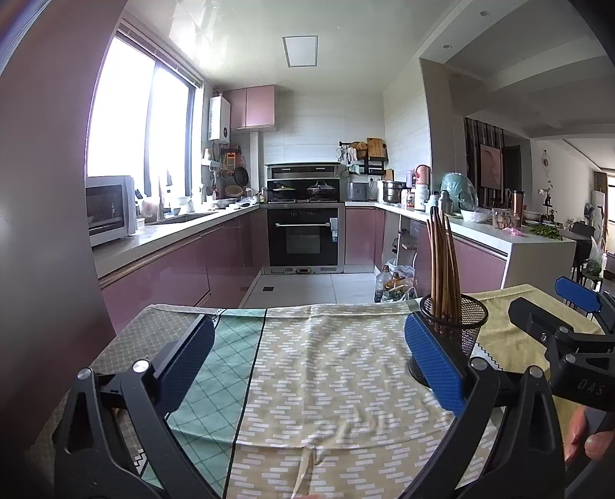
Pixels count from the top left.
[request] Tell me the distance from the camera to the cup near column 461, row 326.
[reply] About 0.20 metres.
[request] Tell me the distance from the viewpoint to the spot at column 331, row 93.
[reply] It's about 2.63 metres away.
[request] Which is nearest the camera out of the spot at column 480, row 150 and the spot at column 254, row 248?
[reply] the spot at column 254, row 248
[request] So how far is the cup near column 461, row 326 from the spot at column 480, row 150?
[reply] Somewhere around 3.92 metres.
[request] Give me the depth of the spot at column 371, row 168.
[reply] About 2.85 metres.
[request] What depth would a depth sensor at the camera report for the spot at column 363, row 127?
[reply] Looks like 2.76 metres.
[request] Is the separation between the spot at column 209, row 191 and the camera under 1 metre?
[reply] No.
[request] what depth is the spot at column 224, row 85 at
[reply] Close to 2.21 metres.
